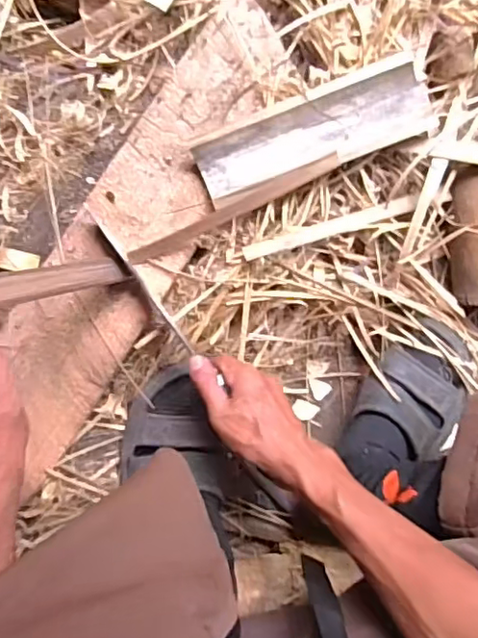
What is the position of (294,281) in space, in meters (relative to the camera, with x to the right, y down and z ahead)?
(0.057, -0.039, 0.601)

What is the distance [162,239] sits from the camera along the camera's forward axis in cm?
58.7

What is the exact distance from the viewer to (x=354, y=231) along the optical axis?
1.962 feet

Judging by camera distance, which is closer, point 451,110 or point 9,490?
point 9,490

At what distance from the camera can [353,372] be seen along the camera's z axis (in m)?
0.68

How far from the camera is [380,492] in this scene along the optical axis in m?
0.55

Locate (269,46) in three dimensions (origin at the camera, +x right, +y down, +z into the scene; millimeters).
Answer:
(31, -278, 578)

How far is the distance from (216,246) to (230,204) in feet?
0.17

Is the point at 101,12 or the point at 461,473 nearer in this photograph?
the point at 461,473

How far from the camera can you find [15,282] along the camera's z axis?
0.43m

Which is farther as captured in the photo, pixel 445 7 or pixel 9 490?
pixel 445 7

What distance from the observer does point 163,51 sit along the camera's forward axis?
0.62m

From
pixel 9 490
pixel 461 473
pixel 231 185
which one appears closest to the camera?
pixel 9 490

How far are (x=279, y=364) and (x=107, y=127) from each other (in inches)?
12.54

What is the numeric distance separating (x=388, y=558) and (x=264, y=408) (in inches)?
6.10

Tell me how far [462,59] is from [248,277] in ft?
1.00

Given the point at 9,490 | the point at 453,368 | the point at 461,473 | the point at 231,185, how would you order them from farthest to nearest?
the point at 453,368 > the point at 231,185 > the point at 461,473 > the point at 9,490

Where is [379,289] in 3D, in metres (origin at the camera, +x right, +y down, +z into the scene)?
(0.146, -0.032, 0.612)

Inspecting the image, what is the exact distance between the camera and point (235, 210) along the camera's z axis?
56.9 centimetres

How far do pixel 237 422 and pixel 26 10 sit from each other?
0.48 m

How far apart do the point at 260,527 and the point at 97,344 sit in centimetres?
27.2

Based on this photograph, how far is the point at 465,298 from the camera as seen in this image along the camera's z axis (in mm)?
621

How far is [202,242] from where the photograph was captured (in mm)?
582
